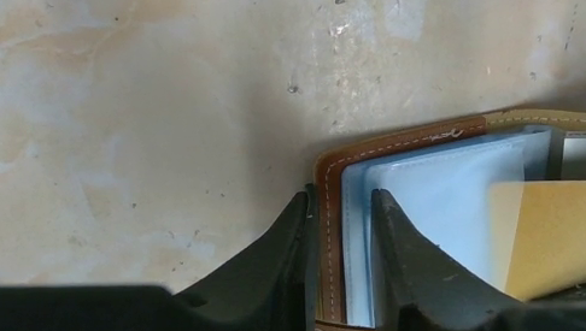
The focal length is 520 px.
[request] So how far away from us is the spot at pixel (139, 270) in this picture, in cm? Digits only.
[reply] 15.0
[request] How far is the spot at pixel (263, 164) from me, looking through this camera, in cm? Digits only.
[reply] 14.6
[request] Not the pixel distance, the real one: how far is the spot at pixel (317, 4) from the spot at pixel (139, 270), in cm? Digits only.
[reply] 8.7
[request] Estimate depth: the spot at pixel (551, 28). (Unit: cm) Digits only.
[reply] 15.2
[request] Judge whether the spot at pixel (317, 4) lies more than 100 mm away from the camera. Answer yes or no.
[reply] Yes.
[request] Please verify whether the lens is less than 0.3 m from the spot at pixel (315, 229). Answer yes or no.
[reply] Yes.
